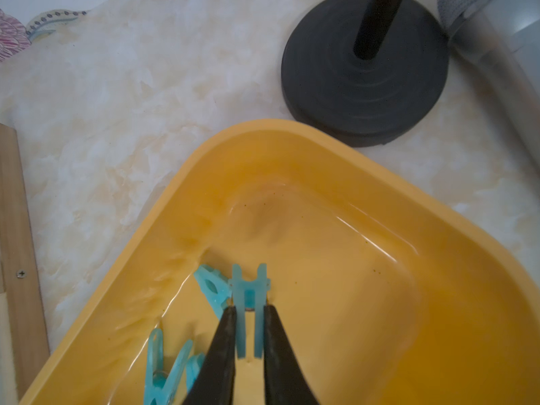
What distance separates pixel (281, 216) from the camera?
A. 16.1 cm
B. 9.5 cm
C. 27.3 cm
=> A
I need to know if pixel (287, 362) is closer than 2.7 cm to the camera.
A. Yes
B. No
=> B
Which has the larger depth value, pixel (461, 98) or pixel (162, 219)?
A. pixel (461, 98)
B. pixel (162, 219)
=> A
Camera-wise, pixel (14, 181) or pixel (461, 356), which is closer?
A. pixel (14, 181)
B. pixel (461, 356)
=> B
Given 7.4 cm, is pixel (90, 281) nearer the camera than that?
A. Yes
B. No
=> B
